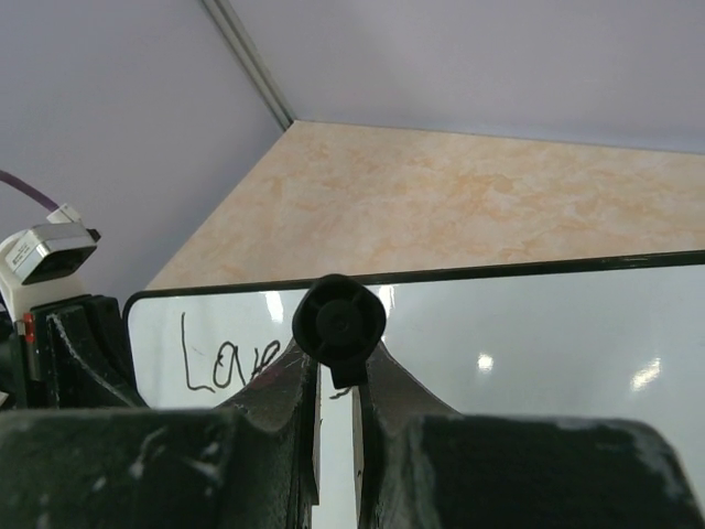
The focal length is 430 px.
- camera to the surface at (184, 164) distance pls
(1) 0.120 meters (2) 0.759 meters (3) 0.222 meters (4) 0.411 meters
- 2
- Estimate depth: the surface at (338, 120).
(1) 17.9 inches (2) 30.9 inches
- 2
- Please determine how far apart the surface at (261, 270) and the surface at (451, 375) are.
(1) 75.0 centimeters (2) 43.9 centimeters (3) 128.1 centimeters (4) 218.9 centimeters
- 2
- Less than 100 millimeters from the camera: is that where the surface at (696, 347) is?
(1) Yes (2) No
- 2
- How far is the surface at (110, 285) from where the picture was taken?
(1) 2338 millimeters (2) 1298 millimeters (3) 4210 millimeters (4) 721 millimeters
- 4
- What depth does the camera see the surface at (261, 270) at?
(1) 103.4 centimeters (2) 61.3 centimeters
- 2
